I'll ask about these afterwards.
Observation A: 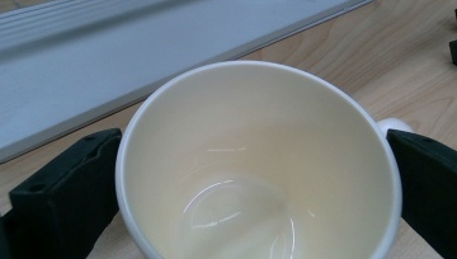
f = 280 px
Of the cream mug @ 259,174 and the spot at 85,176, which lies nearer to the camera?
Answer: the spot at 85,176
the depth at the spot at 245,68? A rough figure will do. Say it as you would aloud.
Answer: ninety-nine millimetres
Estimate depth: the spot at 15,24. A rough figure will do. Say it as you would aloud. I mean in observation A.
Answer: two hundred thirty-one millimetres
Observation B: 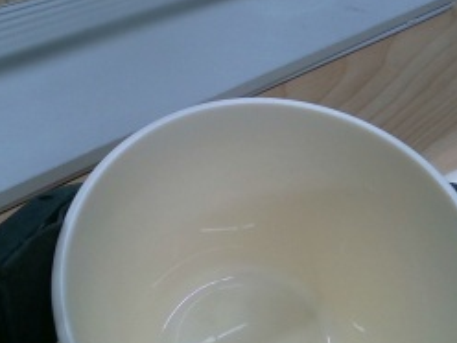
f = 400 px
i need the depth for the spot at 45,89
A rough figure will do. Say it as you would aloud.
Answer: two hundred thirteen millimetres
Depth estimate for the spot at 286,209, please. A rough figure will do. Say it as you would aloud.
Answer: one hundred ten millimetres
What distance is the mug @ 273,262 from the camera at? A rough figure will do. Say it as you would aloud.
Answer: one hundred twenty-three millimetres
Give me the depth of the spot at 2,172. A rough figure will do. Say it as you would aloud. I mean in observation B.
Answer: one hundred seventy-eight millimetres
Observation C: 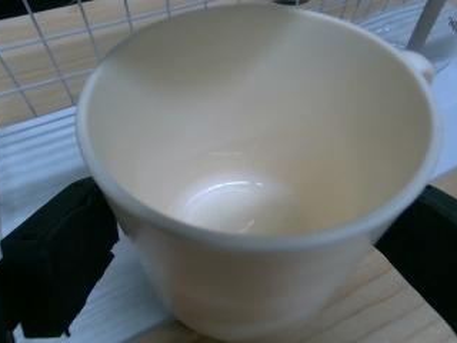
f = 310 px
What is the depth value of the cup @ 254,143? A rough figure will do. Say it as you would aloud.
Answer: one hundred forty millimetres
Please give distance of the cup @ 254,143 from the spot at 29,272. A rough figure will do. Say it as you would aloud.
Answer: one hundred millimetres
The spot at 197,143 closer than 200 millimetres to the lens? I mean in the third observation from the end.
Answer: yep
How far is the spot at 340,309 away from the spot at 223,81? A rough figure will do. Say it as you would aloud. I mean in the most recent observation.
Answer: one hundred sixteen millimetres
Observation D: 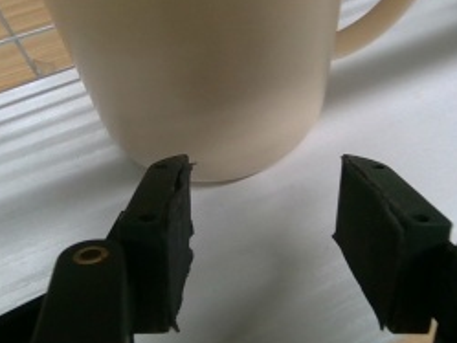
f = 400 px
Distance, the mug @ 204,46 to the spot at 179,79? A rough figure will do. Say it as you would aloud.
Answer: twelve millimetres
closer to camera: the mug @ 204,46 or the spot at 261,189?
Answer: the mug @ 204,46
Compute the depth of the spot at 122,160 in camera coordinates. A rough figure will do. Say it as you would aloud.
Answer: one hundred fifty-one millimetres
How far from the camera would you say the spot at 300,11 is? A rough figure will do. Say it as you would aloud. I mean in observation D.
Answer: ninety-three millimetres
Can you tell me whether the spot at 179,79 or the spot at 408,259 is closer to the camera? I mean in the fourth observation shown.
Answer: the spot at 408,259
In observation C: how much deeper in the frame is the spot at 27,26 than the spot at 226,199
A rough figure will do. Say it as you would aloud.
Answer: one hundred forty-four millimetres
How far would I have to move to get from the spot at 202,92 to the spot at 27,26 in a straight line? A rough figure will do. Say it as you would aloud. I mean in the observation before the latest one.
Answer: two hundred eighty-three millimetres
